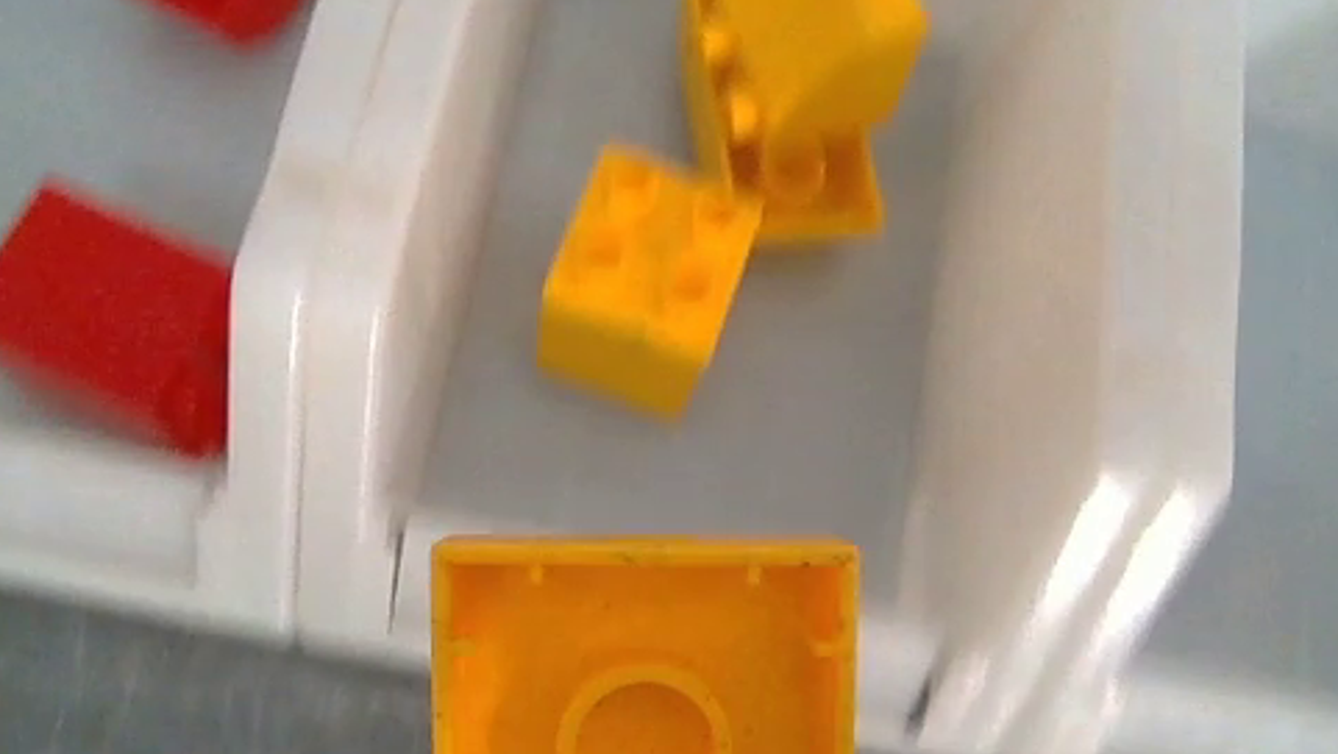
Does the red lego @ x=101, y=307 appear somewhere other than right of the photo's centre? yes
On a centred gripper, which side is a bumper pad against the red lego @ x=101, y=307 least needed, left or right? right
